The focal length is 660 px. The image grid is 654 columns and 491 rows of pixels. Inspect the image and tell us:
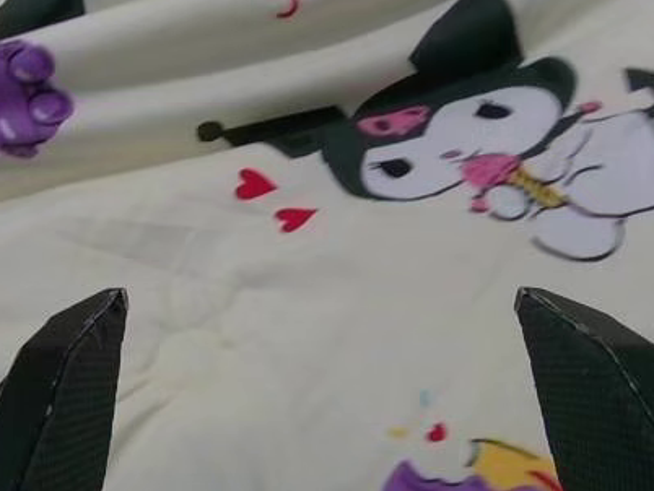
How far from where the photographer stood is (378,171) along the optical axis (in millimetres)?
378

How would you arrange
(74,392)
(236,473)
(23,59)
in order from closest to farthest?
(74,392) < (236,473) < (23,59)

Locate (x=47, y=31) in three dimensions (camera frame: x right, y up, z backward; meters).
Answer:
(-0.171, 0.131, -0.384)

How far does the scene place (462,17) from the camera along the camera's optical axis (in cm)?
41.5

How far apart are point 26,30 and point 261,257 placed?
0.822ft

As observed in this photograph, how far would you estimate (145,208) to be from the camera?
382 millimetres

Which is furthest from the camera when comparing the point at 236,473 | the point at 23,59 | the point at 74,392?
the point at 23,59

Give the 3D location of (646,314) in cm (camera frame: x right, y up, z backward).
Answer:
(14.2, -3.1, -30.8)

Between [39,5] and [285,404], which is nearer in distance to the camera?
[285,404]

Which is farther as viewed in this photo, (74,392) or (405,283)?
(405,283)

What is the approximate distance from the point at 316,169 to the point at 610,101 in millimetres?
164

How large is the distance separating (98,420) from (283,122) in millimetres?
343

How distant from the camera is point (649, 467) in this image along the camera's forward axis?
0.078 meters

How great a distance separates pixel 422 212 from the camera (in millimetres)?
354

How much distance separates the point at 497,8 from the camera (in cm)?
41.5

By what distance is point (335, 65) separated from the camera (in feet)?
1.359

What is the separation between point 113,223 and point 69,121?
7.4 cm

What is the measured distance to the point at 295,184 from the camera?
1.254 ft

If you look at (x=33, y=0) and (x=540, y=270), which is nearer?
(x=540, y=270)

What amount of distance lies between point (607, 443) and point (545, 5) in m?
0.386

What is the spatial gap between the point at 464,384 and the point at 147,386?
154 mm

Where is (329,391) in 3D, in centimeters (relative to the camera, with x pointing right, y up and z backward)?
(0.1, -6.8, -31.2)

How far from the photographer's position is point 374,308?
1.082 ft
